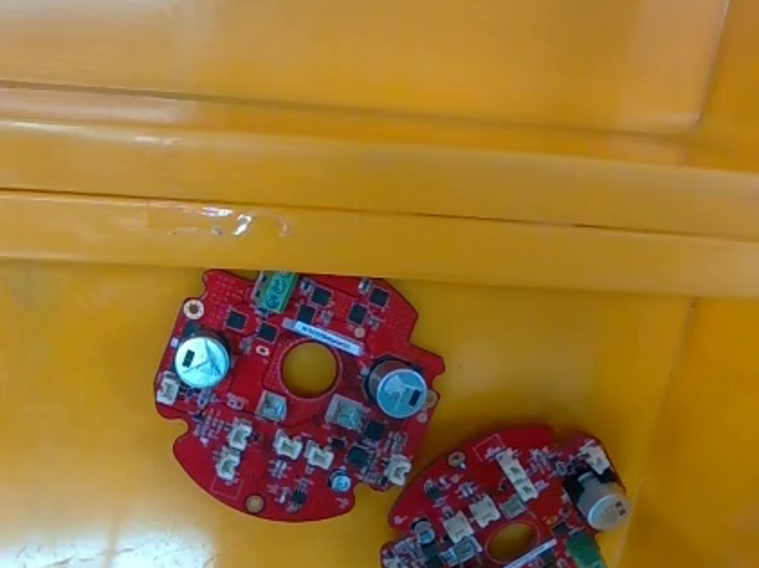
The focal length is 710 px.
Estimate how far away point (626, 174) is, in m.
0.16
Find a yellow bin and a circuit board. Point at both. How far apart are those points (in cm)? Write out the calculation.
Yellow bin: at (550, 98), depth ≈ 21.3 cm
Circuit board: at (222, 361), depth ≈ 21.9 cm
Offset in the image plane ≈ 12.7 cm
Depth offset = 21.9 - 21.3 = 0.6 cm
Straight-line distance = √(offset in the image plane² + depth offset²) = √(12.7² + 0.6²) = 12.7 cm
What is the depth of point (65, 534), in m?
0.26
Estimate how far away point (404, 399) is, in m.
0.23
